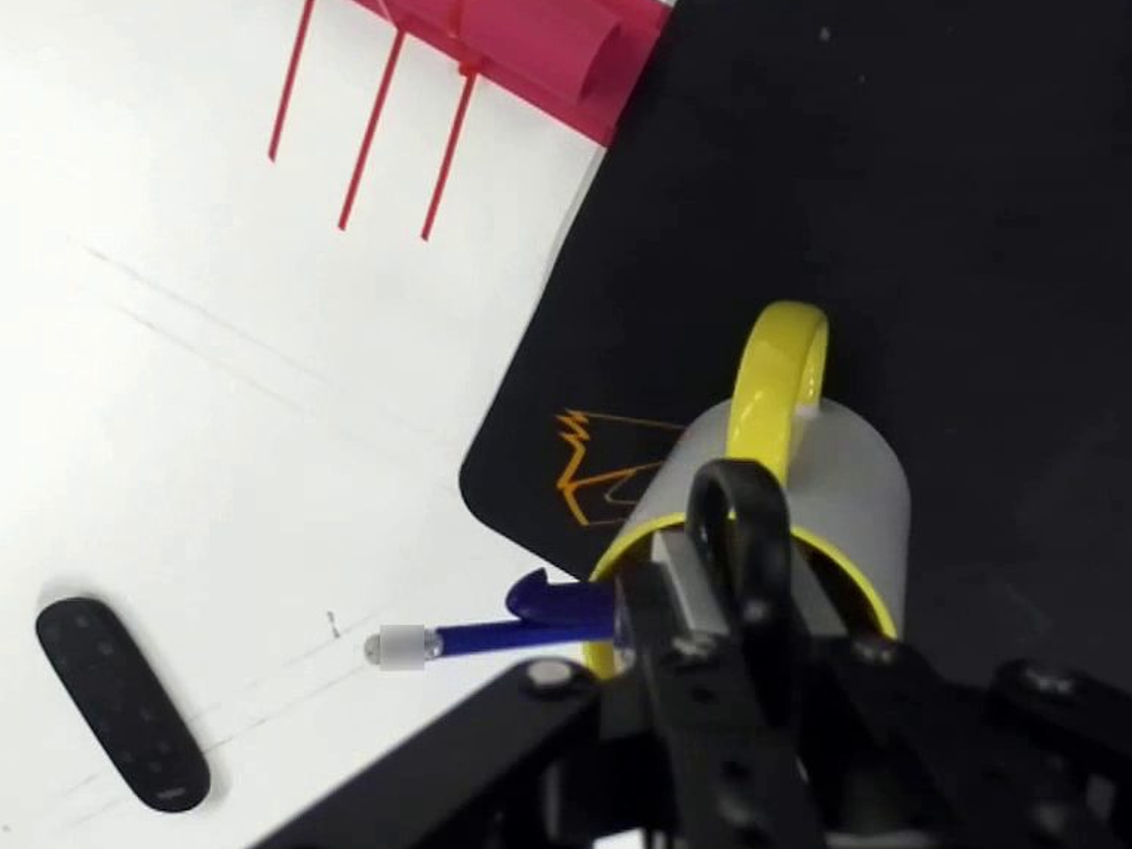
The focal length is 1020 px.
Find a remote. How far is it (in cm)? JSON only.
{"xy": [122, 701], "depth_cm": 47.5}
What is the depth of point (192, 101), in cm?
35.8
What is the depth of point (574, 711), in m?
0.115
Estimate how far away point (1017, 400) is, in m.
0.307
